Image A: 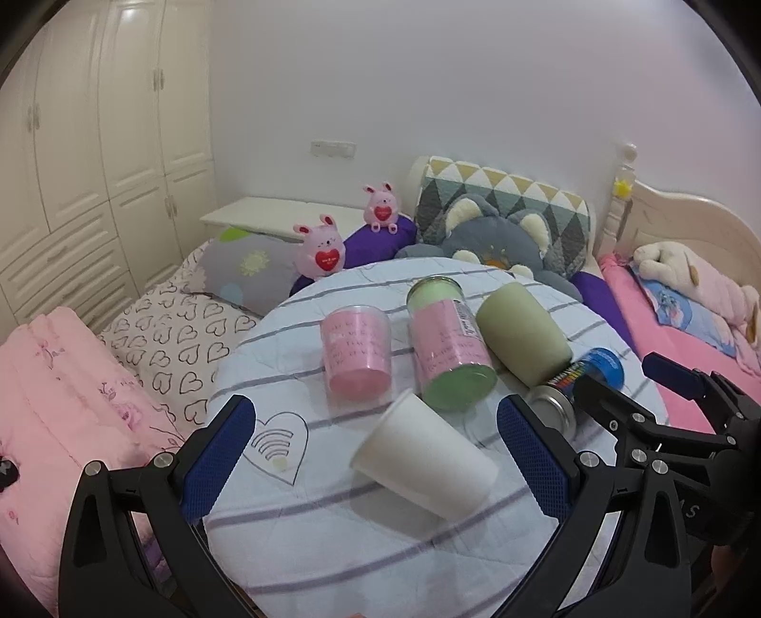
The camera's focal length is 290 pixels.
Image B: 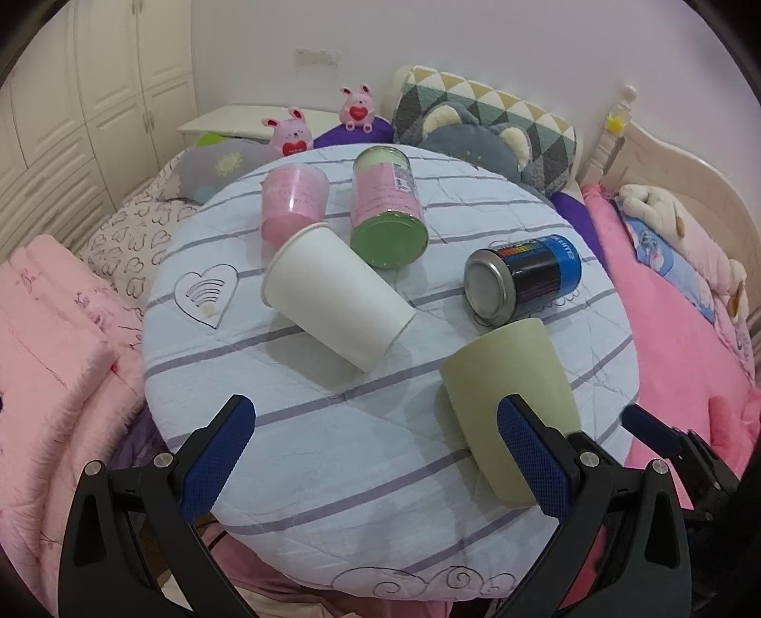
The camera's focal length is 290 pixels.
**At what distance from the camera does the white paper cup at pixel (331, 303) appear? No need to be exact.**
171 millimetres.

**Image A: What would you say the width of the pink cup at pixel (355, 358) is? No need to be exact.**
60 millimetres.

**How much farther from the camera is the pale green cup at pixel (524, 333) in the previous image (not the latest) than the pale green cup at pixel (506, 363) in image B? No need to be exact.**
118 millimetres.

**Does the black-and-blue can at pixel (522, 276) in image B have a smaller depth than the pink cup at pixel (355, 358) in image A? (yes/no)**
Yes.

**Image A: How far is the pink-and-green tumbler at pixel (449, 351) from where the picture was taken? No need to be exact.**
233 millimetres.

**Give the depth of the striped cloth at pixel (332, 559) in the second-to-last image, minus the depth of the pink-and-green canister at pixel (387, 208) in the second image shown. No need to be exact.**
-74 millimetres.

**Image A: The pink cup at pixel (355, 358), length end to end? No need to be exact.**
93 millimetres.

